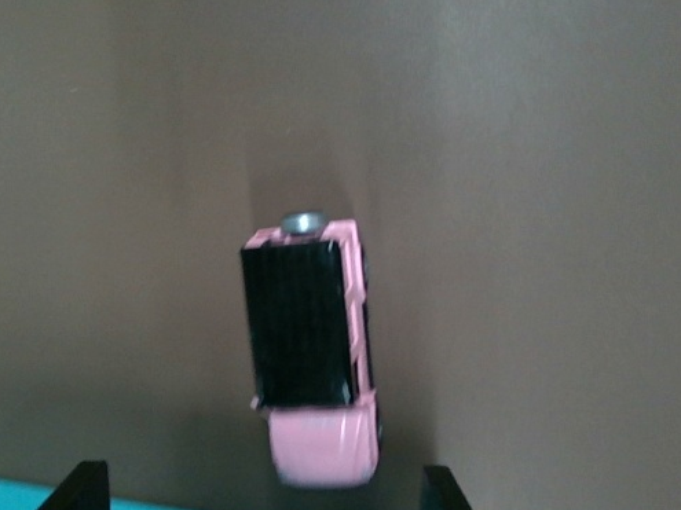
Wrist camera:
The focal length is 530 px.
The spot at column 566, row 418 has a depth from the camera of 235 mm.
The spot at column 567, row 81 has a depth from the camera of 228 mm.
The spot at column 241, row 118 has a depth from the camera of 244 mm.
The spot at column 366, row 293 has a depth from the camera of 235 mm.
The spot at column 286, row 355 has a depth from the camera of 208 mm.
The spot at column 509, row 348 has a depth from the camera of 236 mm.
